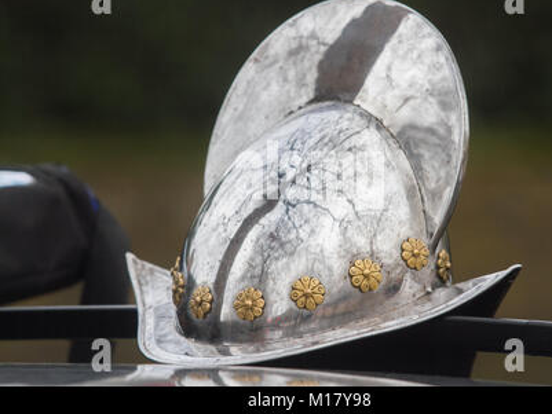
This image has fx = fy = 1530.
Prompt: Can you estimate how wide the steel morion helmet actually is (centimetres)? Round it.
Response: 23

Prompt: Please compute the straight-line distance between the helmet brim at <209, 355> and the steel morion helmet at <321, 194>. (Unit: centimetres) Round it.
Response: 14

